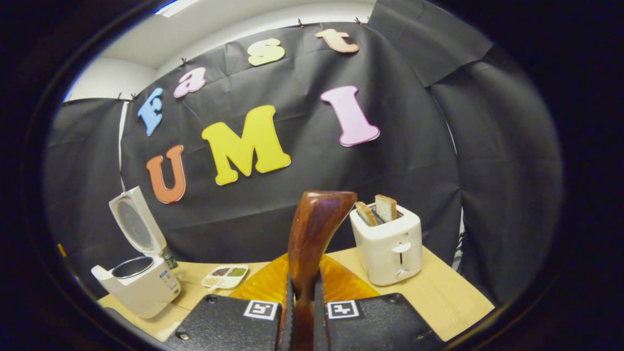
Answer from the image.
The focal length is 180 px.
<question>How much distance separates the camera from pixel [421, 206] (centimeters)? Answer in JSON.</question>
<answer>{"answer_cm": 67.4}</answer>
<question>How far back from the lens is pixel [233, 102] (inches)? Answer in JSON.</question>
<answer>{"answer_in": 27.3}</answer>
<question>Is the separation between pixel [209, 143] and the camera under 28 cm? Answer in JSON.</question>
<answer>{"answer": false}</answer>
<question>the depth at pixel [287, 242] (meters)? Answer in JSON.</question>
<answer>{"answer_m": 0.687}</answer>
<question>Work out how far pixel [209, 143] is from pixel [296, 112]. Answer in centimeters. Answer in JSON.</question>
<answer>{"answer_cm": 42.5}</answer>
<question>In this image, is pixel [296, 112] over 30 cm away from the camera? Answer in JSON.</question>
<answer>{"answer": true}</answer>
